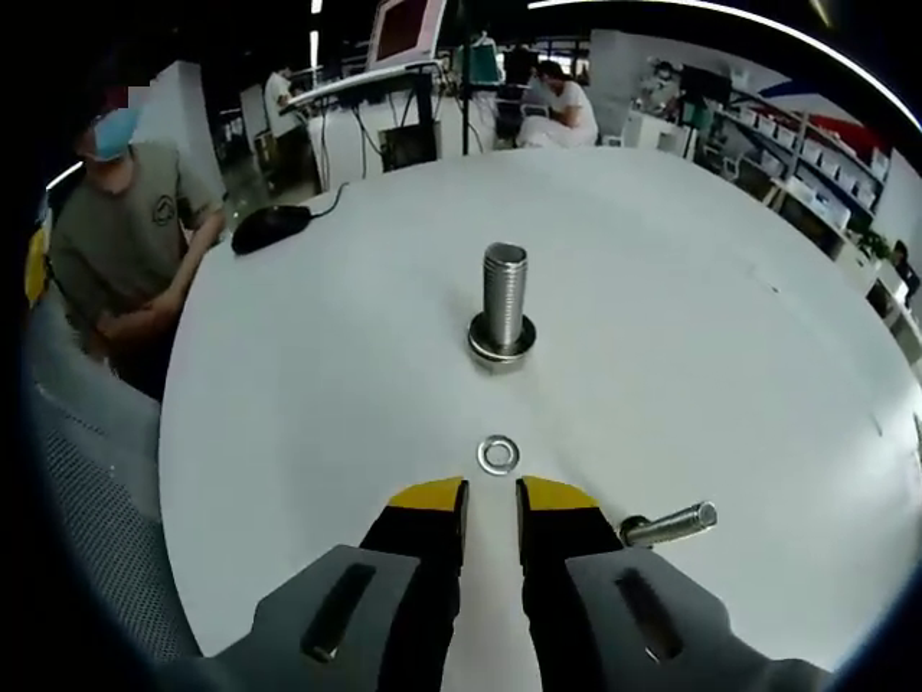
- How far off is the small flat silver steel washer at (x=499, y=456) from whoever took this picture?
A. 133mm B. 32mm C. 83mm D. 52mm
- A
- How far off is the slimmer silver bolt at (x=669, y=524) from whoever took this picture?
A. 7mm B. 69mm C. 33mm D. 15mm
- B
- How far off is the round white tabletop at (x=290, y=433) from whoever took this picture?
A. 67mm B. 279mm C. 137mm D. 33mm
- C
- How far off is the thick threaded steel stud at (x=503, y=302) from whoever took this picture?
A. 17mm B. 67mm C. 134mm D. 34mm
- C
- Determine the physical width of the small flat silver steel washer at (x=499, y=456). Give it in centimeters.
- 2.0cm
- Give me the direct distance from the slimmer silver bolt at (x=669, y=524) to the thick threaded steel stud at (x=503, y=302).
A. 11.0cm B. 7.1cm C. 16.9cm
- A
